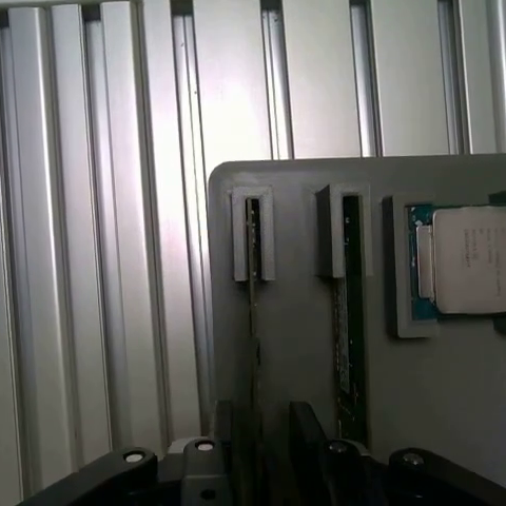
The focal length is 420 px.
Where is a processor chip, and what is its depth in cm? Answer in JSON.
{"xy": [480, 242], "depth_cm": 16.2}
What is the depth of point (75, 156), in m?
0.18
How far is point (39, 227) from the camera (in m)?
0.18
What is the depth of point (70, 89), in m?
0.18
